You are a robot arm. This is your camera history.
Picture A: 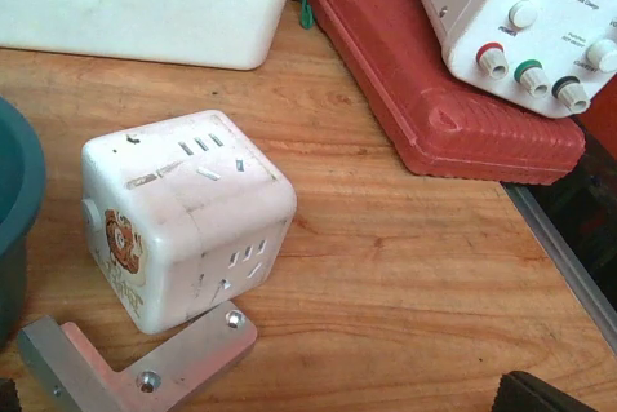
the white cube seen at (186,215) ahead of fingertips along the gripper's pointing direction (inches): 2.7
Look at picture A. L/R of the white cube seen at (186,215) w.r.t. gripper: left
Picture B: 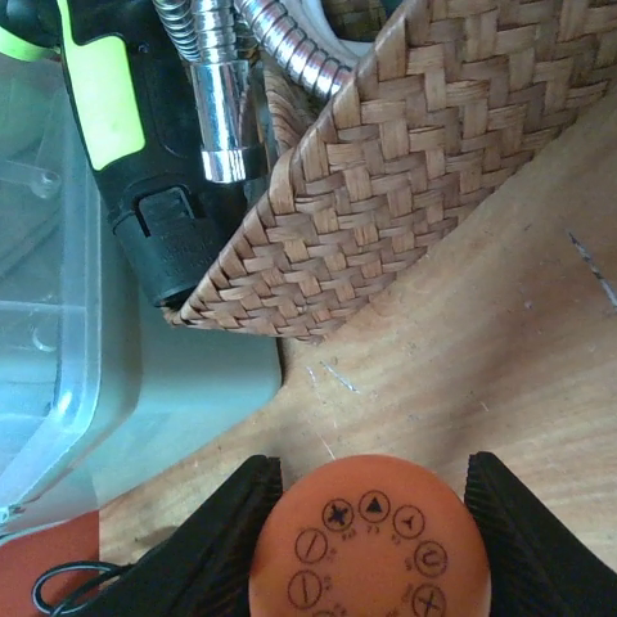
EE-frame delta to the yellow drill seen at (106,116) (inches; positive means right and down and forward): [-4.2, -2.0, 5.3]
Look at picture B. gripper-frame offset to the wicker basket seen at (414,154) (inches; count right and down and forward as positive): [0.5, -1.7, 3.9]
